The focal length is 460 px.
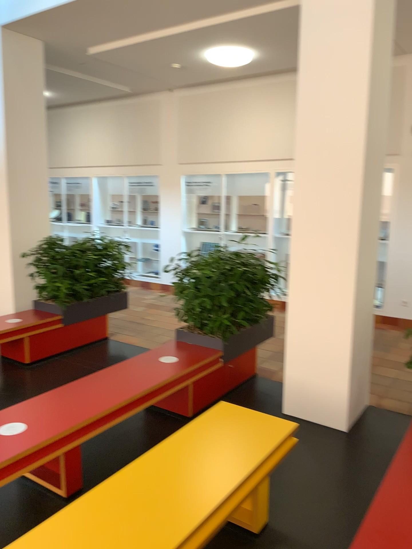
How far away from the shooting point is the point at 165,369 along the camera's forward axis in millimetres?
3373

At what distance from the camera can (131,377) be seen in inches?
127

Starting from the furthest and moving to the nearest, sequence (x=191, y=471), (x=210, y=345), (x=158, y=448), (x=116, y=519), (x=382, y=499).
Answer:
(x=210, y=345)
(x=158, y=448)
(x=191, y=471)
(x=382, y=499)
(x=116, y=519)

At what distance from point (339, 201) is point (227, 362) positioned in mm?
1633

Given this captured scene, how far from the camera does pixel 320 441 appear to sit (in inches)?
128

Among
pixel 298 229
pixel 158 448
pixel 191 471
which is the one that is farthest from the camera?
pixel 298 229

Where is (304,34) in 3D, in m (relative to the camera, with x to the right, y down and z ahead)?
(0.70, -1.64, 3.20)

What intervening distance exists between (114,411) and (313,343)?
61.0 inches

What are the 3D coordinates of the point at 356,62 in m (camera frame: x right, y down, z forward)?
(1.01, -1.37, 3.04)

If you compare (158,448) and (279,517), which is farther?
(279,517)

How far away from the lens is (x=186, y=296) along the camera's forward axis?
3930mm

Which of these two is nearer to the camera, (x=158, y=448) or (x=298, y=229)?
(x=158, y=448)

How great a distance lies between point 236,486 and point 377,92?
269cm

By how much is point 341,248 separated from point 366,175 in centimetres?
53

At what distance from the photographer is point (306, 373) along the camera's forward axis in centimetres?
350

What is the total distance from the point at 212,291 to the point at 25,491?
1.92 m

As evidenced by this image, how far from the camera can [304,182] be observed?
3.31 m

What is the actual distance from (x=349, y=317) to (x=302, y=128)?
1.40 metres

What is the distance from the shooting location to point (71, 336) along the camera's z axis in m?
4.97

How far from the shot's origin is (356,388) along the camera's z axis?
3555 mm

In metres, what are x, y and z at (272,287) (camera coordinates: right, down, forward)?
(0.65, 0.18, 4.38)

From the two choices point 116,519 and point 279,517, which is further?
point 279,517

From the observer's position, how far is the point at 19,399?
4004 mm
